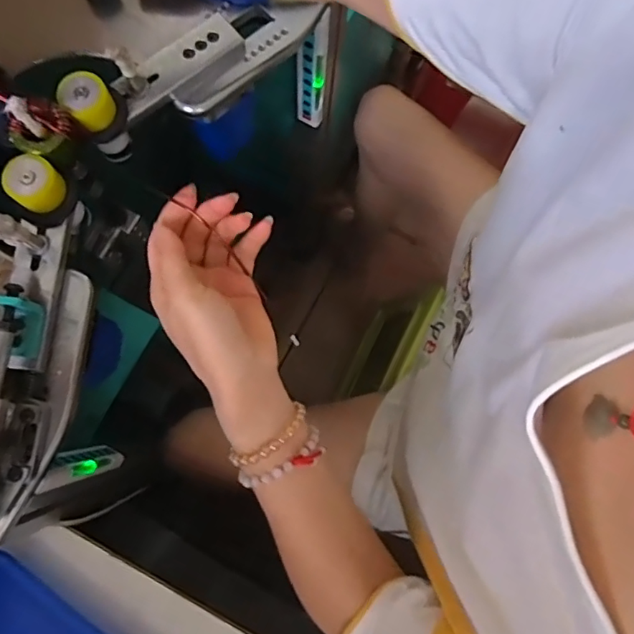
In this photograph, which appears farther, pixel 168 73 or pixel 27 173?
pixel 168 73

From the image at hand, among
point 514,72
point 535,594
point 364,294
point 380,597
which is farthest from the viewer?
point 364,294

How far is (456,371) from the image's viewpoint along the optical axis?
415mm

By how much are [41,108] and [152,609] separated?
41.9 centimetres

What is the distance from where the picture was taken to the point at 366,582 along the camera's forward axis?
0.366 metres

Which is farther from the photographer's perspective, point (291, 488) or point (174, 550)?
point (174, 550)

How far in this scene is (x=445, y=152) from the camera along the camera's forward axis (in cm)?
70.5

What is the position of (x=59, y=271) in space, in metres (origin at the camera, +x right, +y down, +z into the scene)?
(-0.196, -0.035, 0.389)

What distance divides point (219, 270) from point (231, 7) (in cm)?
24.1

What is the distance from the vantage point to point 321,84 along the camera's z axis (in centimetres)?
55.6

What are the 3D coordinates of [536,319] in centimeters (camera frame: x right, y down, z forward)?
(12.8, 0.1, 30.7)

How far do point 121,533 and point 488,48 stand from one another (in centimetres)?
84.9

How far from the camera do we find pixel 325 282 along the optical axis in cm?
125.9

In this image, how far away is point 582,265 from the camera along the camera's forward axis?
0.872 feet

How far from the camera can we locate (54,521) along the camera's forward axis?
0.460 meters

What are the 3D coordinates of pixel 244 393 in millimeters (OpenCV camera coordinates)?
(-46, 49, 330)

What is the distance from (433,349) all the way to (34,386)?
0.389m

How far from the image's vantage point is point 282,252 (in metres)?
1.134

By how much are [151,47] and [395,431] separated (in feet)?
1.502

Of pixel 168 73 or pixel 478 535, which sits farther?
pixel 168 73

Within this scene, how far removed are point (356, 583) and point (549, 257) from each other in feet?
0.814

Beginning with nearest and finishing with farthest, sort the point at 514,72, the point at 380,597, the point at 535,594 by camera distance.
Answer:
the point at 535,594
the point at 514,72
the point at 380,597

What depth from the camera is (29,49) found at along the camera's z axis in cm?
45.2
